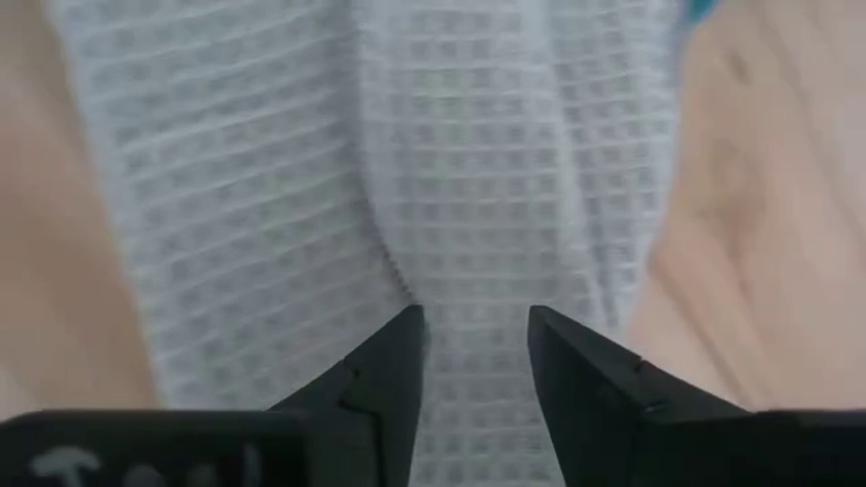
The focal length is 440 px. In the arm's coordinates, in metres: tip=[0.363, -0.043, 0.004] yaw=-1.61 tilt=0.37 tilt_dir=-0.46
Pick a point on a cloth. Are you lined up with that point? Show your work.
Cloth: pixel (371, 156)
Where the gripper would land: (465, 313)
Offset right in the picture ~ -0.026 m
Offset up in the picture ~ 0.042 m
Picture right, in the arm's axes = (cos(yaw), sin(yaw)) = (cos(-1.61), sin(-1.61)) = (-0.039, -0.999)
Picture up, in the arm's axes = (-sin(yaw), cos(yaw)) = (0.999, -0.039)
Move = offset right * picture right + offset up * picture up = -0.026 * (-0.039, -0.999) + 0.042 * (0.999, -0.039) = (0.043, 0.024) m
New position = tip + move = (0.363, -0.043) + (0.043, 0.024) = (0.406, -0.019) m
Distance to move = sqrt(0.043**2 + 0.024**2) = 0.049 m
Lined up (within 0.02 m)? 0.049 >= 0.02, so no
